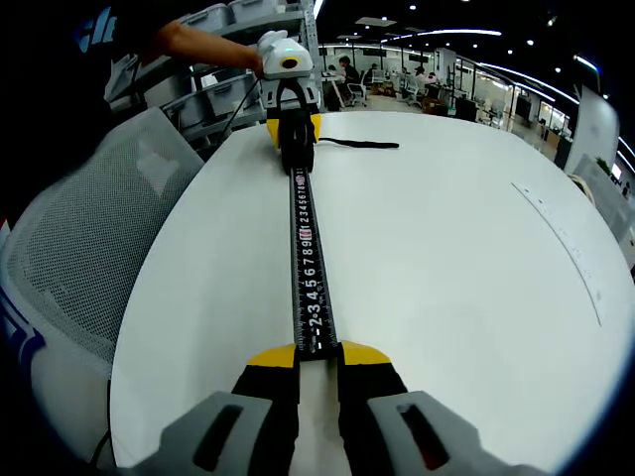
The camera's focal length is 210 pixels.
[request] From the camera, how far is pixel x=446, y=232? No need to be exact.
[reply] 7 in.
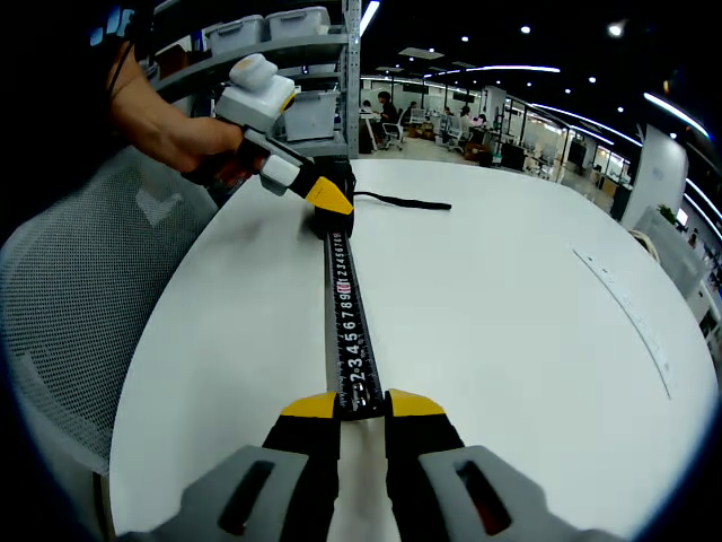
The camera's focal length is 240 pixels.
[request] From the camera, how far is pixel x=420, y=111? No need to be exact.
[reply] 191 in.
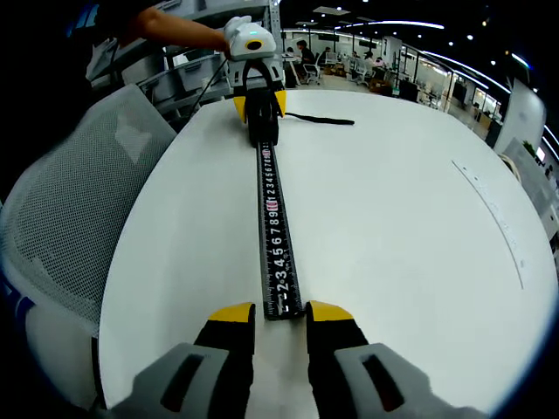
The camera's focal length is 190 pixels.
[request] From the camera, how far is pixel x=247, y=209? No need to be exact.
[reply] 7 in.
